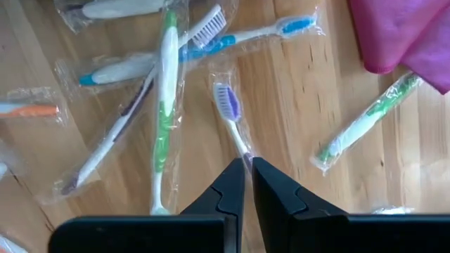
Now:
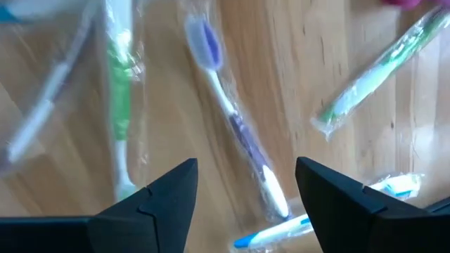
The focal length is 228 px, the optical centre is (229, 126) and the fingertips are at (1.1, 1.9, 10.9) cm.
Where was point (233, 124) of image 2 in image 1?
[246, 160]
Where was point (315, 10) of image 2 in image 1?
[312, 73]
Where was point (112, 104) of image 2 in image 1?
[157, 145]
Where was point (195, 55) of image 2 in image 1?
[220, 109]
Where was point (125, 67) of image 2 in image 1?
[169, 119]
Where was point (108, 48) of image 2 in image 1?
[158, 106]
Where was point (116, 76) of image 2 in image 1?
[162, 126]
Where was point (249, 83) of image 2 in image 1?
[259, 128]
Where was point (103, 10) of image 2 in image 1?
[158, 81]
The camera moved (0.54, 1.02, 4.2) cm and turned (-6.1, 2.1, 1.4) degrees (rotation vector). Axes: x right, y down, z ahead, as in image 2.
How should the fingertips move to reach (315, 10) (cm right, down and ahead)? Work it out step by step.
Same point in image 1: (312, 73)
Lens distortion: small
Corrected for the turn = (312, 73) rotated by (6.1, -2.1, -1.4) degrees = (303, 46)
Parallax in y = 46 - 10 = 36 px
Pixels from centre = 46 - 126 = -80 px
Depth = (focal length · move down - pixels from centre · move ahead) / parallax = (228 · 1.02 - (-80) · 4.2) / 36 = (232.56 - (-336)) / 36 = 568.56 / 36 = 15.8 cm
Right of the camera = (x - centre x) · depth / focal length = (315 - 229) · 15.8 / 228 = 6.0 cm
Down from the camera = (y - centre y) · depth / focal length = (10 - 126) · 15.8 / 228 = -8.0 cm
From the fingertips = (right, down, depth) - fingertips = (6.0, -8.0, 15.8) - (1.1, 1.9, 10.9) = (4.9, -9.9, 4.9) cm
Between the fingers? no
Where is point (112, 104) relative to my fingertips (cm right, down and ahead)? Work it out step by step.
Same point in image 1: (157, 145)
Lens distortion: small
Corrected for the turn = (157, 145) rotated by (6.1, -2.1, -1.4) degrees = (148, 123)
Parallax in x = 148 - 112 = 36 px
Pixels from centre = 148 - 229 = -81 px
Depth = (focal length · move right - pixels from centre · move ahead) / parallax = (228 · 0.54 - (-81) · 4.2) / 36 = (123.12 - (-340.2)) / 36 = 463.32 / 36 = 12.9 cm
Right of the camera = (x - centre x) · depth / focal length = (112 - 229) · 12.9 / 228 = -6.6 cm
Down from the camera = (y - centre y) · depth / focal length = (104 - 126) · 12.9 / 228 = -1.2 cm
From the fingertips = (right, down, depth) - fingertips = (-6.6, -1.2, 12.9) - (1.1, 1.9, 10.9) = (-7.7, -3.1, 2.0) cm
Between the fingers? no
